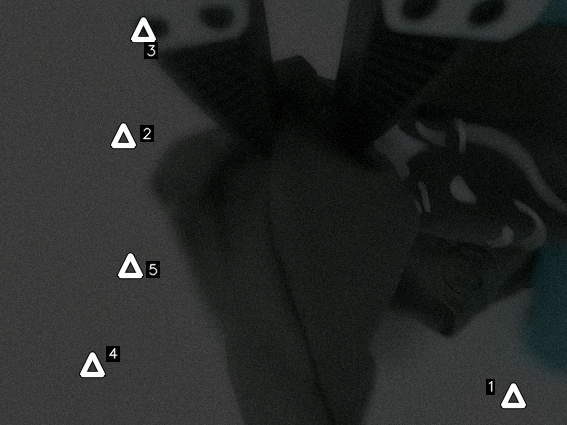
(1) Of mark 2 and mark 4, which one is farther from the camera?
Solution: Mark 2 is more distant.
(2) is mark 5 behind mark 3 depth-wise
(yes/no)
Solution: yes
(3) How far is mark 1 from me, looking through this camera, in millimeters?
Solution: Depth: 194 millimeters.
